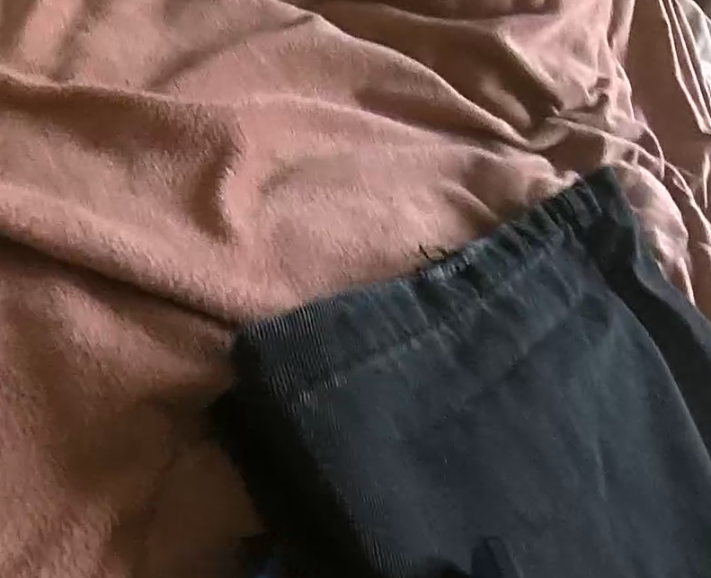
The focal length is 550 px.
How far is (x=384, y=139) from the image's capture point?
8.59 inches

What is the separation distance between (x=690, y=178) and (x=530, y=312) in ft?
1.142

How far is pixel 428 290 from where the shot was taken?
0.156m

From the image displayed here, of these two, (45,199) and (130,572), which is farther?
(45,199)

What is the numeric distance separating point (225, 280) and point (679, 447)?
0.175 metres

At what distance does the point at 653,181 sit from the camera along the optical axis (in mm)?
315

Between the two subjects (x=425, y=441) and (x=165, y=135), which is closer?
(x=425, y=441)

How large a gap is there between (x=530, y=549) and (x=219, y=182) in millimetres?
131

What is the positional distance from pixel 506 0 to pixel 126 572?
32.0cm

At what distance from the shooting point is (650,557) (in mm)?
144

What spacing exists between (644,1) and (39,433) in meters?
0.624

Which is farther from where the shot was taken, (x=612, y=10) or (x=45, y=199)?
(x=612, y=10)

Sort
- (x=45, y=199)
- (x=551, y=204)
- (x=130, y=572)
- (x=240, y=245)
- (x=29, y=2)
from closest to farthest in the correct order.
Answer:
(x=130, y=572), (x=45, y=199), (x=240, y=245), (x=29, y=2), (x=551, y=204)

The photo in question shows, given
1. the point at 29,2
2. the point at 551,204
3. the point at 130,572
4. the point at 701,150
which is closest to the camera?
the point at 130,572

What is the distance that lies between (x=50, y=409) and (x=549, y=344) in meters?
0.147

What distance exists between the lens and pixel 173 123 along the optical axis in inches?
6.16

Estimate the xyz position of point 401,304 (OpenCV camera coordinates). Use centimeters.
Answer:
(1.2, 0.4, 14.5)

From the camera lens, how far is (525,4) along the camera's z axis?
0.286m

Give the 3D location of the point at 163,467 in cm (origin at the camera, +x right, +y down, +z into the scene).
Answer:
(-3.9, 3.5, 10.2)

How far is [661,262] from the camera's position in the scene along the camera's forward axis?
0.921 feet

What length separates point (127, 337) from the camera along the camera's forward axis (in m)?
0.115

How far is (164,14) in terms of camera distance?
200 mm

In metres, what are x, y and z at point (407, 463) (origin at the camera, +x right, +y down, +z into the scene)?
(0.012, 0.038, 0.118)
